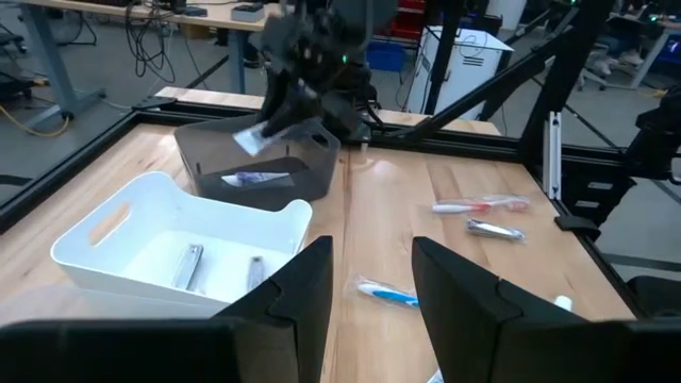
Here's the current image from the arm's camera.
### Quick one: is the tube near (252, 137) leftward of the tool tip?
yes

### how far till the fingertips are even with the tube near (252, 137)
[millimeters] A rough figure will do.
about 325mm

